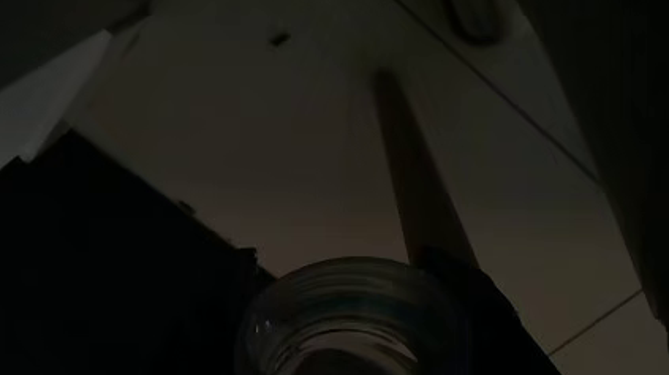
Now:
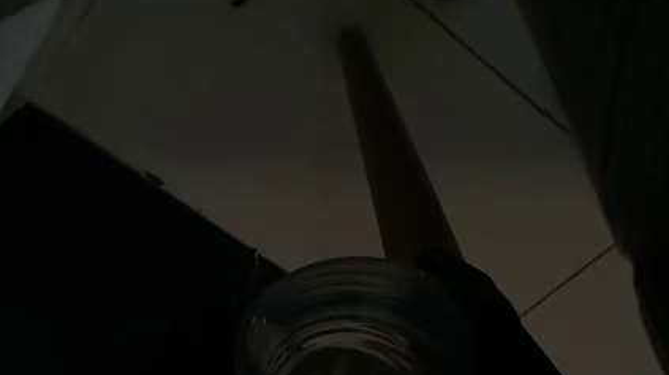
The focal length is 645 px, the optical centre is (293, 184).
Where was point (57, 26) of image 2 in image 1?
[104, 59]
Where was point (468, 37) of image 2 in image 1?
[500, 82]
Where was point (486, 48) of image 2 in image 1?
[517, 93]
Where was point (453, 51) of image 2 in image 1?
[484, 95]
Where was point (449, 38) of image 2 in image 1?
[481, 83]
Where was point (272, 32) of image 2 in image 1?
[309, 71]
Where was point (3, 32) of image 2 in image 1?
[59, 66]
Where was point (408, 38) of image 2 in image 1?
[441, 81]
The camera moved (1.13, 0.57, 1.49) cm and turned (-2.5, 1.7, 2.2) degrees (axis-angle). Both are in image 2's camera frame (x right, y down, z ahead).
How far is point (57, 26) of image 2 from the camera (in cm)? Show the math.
In image 1: (104, 59)
Lens distortion: small
With the camera's turn undone = (104, 59) rotated by (2.5, -1.7, -2.2) degrees = (76, 36)
Shift in x = 76 - 57 = 19 px
Pixels from centre = 76 - 293 = -217 px
Depth = (focal length * move right - pixels from centre * move ahead) / shift = (645 * 1.13 - (-217) * 1.49) / 19 = (728.85 - (-323.33)) / 19 = 1052.18 / 19 = 55.4 cm
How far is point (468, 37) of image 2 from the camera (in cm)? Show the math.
In image 1: (500, 82)
Lens distortion: small
With the camera's turn undone = (500, 82) rotated by (2.5, -1.7, -2.2) degrees = (476, 46)
Shift in y = 46 - 37 = 9 px, too small to triangulate
Depth by eye ~ 57.2 cm
